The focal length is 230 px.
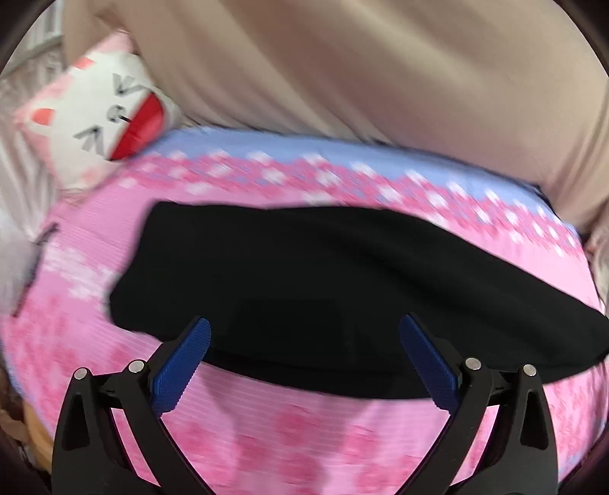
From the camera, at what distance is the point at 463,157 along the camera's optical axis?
374 millimetres

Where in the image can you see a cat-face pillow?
(103, 114)

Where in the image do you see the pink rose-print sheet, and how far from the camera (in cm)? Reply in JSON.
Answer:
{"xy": [305, 449], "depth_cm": 14.3}

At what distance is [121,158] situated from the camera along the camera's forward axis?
387 mm

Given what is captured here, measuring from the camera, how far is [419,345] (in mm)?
85

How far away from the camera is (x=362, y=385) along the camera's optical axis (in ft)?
0.583

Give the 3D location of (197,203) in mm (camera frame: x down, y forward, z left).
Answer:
(-62, 300, 147)

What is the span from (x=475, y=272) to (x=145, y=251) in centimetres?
41.1

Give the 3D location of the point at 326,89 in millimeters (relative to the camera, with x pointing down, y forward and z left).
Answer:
(-270, 334, -40)

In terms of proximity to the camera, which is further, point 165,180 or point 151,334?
point 165,180

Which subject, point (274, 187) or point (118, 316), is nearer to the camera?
point (118, 316)

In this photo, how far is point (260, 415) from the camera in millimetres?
163

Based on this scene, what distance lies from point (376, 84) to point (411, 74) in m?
0.060

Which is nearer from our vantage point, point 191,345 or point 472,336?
point 191,345

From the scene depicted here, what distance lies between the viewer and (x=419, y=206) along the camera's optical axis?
33.7 centimetres

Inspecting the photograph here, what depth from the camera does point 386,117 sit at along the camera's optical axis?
0.347 metres

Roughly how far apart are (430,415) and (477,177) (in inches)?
18.61

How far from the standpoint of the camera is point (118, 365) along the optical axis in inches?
6.68

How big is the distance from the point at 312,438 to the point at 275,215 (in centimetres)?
23.6

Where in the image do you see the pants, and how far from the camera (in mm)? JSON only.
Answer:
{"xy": [324, 282], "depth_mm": 238}
